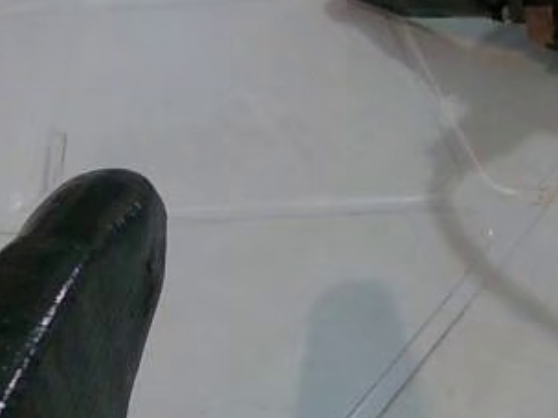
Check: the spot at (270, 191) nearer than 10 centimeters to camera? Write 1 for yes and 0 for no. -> 0
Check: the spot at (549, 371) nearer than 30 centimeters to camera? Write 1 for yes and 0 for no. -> 1
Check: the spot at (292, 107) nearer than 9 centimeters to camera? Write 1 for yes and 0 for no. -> 0
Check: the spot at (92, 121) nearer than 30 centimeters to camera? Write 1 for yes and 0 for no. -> 1
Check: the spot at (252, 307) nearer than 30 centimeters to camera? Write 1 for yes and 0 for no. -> 1
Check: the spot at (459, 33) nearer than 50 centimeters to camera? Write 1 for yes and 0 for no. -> 1
